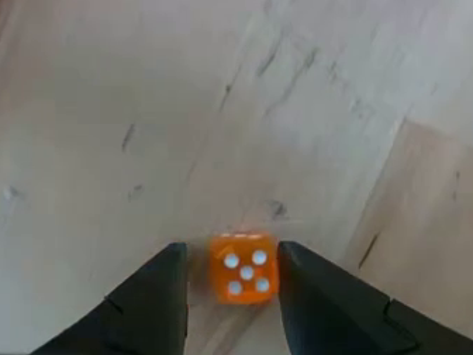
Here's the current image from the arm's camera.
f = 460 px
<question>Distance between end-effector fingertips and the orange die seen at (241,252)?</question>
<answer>Distance is 0.8 cm.</answer>
